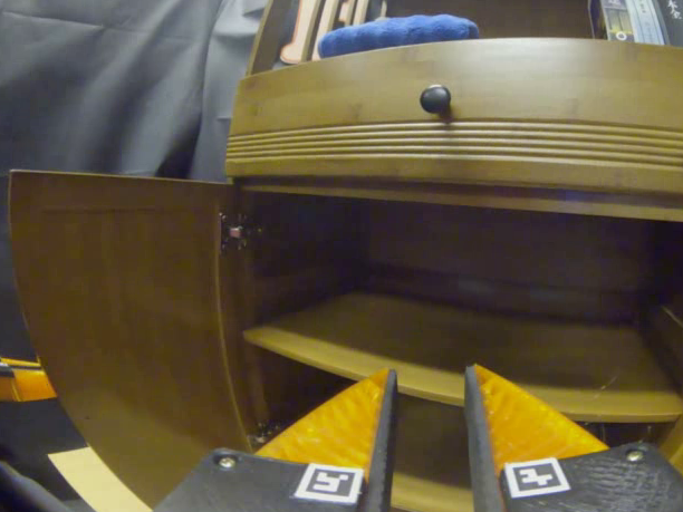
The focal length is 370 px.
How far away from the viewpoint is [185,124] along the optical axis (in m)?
0.768

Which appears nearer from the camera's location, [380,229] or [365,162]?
[365,162]

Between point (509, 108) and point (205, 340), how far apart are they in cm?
42.7

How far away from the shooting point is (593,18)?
0.344 metres

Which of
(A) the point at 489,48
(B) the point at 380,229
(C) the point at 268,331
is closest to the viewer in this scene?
(A) the point at 489,48

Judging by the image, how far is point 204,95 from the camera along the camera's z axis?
0.800 m

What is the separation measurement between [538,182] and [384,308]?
0.385m

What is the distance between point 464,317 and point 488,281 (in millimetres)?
97

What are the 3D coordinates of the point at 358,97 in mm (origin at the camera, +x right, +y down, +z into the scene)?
(10, -164, 300)

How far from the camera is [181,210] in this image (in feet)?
1.194

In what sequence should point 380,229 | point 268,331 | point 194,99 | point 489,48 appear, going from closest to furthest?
1. point 489,48
2. point 268,331
3. point 380,229
4. point 194,99

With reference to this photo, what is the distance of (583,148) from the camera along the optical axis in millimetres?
198

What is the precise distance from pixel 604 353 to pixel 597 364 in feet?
0.134

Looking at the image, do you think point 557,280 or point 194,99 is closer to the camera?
point 557,280

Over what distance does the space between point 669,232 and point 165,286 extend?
0.647 meters

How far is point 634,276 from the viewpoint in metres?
0.426

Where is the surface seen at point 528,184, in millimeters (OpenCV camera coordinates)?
(133, -57, 225)

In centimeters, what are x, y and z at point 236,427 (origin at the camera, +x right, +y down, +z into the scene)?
(-16.9, 28.4, 45.9)

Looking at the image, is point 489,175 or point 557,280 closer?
point 489,175

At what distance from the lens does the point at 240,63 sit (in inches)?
29.89

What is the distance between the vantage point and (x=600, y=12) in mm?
273

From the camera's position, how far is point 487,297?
0.565 m

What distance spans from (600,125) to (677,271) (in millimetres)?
276
